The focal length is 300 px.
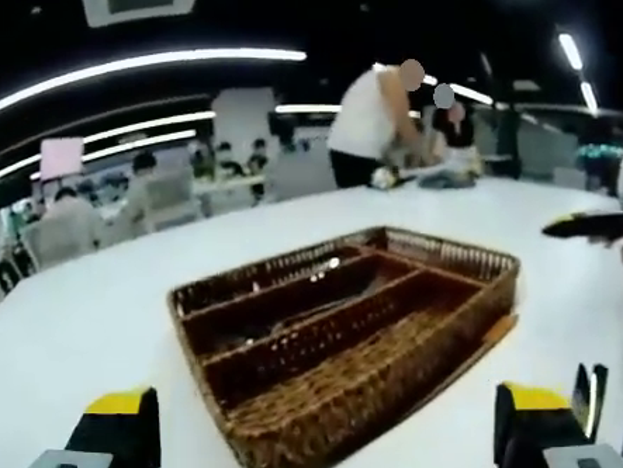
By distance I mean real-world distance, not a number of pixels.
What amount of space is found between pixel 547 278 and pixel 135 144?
14.158 ft

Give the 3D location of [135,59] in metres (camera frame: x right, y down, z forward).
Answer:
(-2.000, -2.083, 2.562)

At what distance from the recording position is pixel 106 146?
3.267 m

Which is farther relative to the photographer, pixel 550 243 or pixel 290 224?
pixel 290 224

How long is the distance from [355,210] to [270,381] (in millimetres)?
701

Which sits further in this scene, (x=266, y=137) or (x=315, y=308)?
(x=266, y=137)

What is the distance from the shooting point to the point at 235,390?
209 mm

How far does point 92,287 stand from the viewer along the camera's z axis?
1.648 feet

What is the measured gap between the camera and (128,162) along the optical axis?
3.402 meters

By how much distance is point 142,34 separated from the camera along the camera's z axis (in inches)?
88.40

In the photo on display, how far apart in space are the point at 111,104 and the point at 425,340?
453.3 cm

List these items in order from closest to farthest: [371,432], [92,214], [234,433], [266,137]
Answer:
[234,433] < [371,432] < [92,214] < [266,137]

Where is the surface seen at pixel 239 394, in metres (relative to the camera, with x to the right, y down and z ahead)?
(-0.058, 0.127, 0.209)

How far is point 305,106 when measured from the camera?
153.26 inches

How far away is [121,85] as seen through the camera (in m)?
3.131

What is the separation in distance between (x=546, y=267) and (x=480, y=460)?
37.6 cm

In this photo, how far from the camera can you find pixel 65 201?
131.0cm

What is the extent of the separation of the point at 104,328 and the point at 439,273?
0.450 m

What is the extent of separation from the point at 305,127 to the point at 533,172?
3387 mm

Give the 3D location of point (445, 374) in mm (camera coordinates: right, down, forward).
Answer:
(112, 114, 209)

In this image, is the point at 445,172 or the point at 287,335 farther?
the point at 445,172

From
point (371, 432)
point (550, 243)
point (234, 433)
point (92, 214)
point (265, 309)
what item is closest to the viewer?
point (234, 433)

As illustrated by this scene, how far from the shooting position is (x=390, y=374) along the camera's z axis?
6.82 inches
